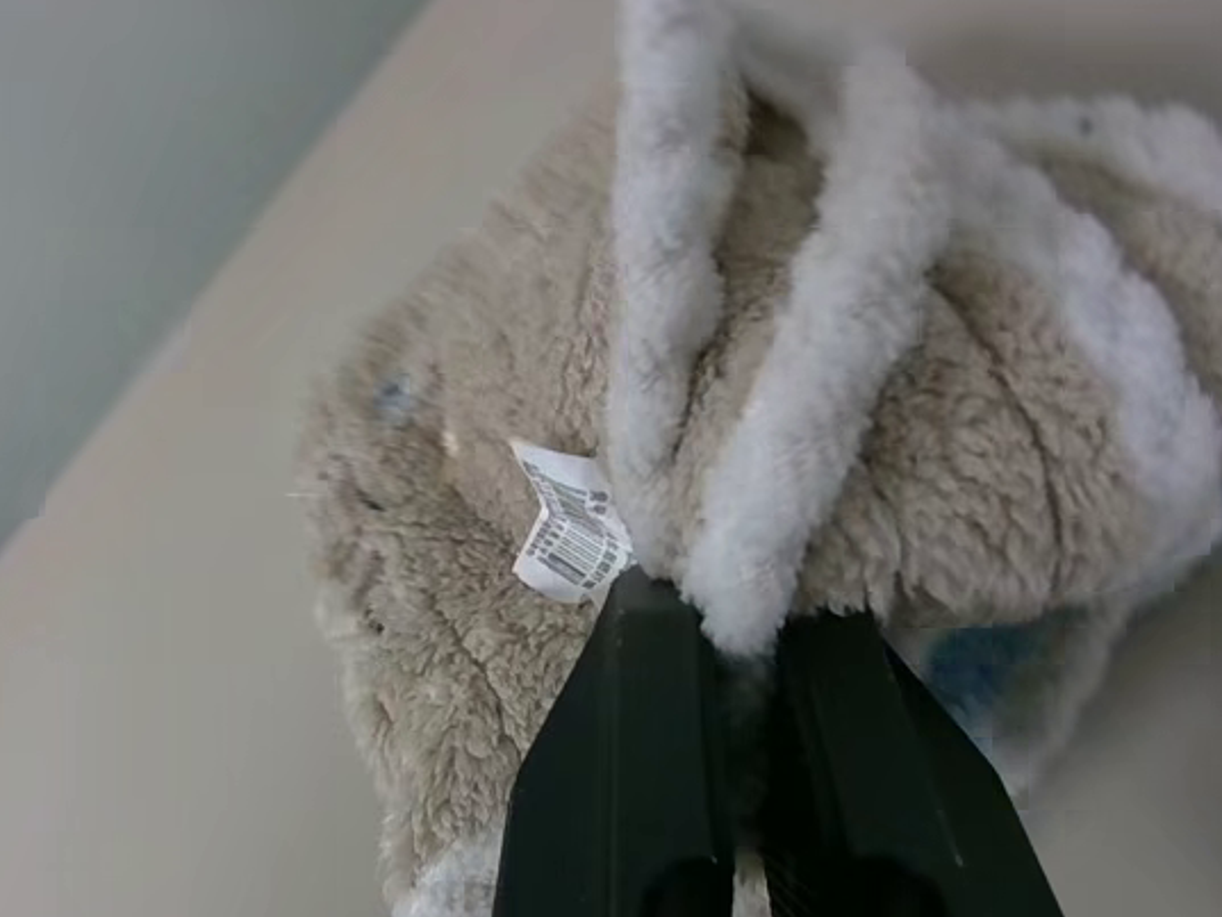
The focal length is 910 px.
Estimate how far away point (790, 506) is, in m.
0.070
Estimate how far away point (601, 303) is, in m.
0.115
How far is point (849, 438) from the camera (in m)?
0.070
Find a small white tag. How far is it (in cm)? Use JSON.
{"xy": [574, 551], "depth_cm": 11.2}
